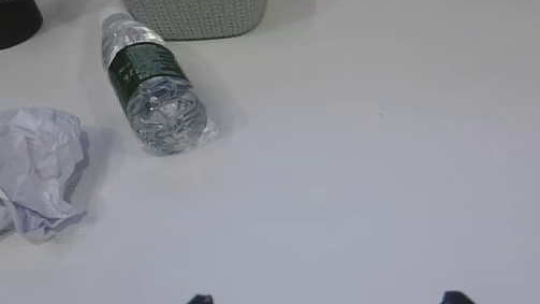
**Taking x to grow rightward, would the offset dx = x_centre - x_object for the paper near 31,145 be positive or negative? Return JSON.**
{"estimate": "positive"}

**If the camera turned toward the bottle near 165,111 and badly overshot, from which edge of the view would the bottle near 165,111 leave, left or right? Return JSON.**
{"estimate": "right"}

